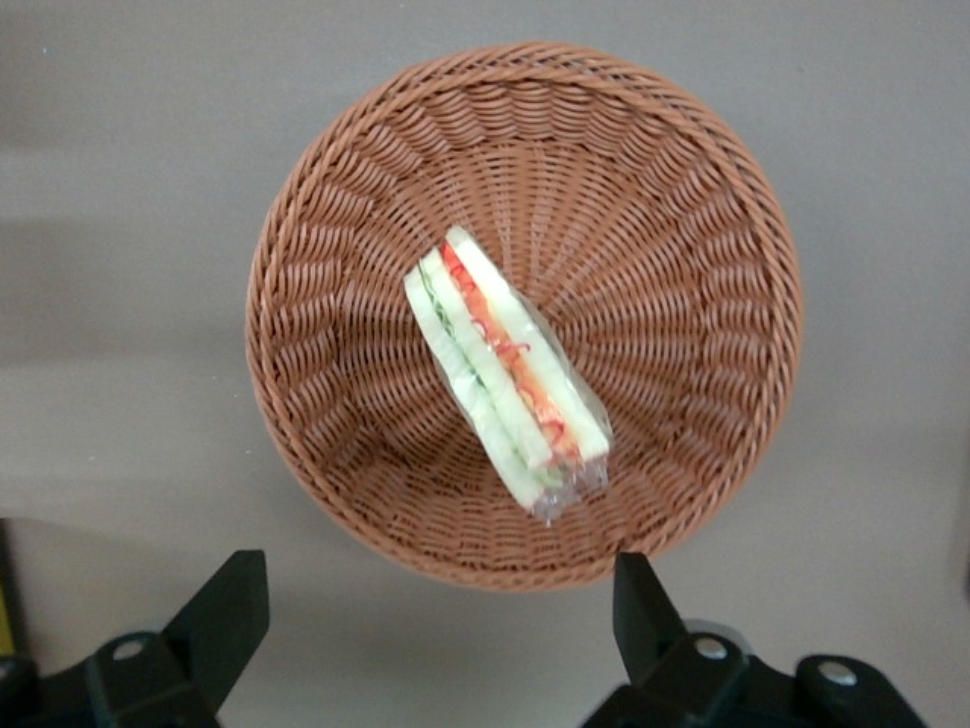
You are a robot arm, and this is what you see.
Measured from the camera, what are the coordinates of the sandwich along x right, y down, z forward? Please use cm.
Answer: (0.8, 0.0, 27.0)
